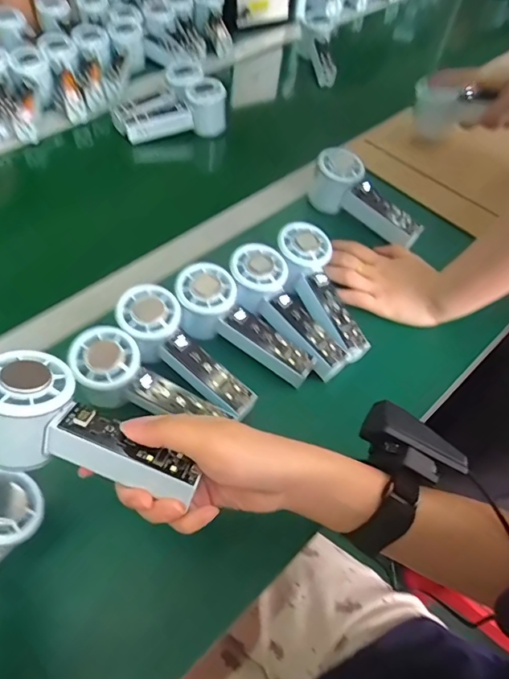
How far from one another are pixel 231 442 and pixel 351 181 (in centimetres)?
38.9

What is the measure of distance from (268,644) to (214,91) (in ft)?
2.248

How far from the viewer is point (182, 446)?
0.873 feet

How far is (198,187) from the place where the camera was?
72.7 cm

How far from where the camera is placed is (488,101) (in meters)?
0.631

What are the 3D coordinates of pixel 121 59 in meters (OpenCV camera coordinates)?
(-0.213, -0.446, 0.702)

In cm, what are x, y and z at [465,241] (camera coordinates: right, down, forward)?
(27.3, -12.7, 59.8)

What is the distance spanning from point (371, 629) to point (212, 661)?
169 mm

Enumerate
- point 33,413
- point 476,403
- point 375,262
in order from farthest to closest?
point 476,403, point 375,262, point 33,413

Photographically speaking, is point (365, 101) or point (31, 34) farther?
point (365, 101)

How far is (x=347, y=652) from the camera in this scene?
437 millimetres

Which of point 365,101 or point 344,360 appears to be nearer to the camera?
point 344,360

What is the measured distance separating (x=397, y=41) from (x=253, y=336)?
4.053 ft

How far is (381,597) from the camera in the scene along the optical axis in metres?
0.476

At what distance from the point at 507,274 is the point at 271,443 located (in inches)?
11.74

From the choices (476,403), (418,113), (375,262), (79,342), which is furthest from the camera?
(418,113)

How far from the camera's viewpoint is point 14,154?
2.087 feet

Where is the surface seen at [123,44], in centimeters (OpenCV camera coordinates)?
(-21.5, -48.0, 71.7)

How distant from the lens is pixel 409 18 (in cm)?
118.8

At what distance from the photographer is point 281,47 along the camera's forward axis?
3.076 feet

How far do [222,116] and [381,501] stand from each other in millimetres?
570

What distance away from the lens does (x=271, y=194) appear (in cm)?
66.6
